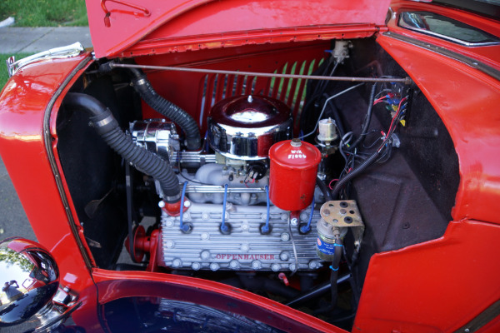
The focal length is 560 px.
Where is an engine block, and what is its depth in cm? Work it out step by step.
Position in the image: (239, 239)
Edges: (162, 237), (314, 242)
Apparent size = √((314 - 162)² + (242 - 237)²) = 152 px
True size ≈ 51.3 cm
Distance from the camera = focal length × true size / apparent size = 560 × 51.3 / 152 = 189.0 cm
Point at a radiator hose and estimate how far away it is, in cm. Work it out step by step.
Position in the image: (127, 144)
Edges: (69, 92), (180, 195)
Apparent size = √((180 - 69)² + (195 - 92)²) = 151 px
True size ≈ 45.4 cm
Distance from the camera = focal length × true size / apparent size = 560 × 45.4 / 151 = 168.4 cm
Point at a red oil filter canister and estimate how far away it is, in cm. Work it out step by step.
Position in the image: (292, 174)
Edges: (289, 210), (296, 139)
Apparent size = √((296 - 289)² + (210 - 139)²) = 71 px
True size ≈ 21.4 cm
Distance from the camera = focal length × true size / apparent size = 560 × 21.4 / 71 = 168.8 cm
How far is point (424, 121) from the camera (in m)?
1.467
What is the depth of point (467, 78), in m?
1.452
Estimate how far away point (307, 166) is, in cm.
163.7
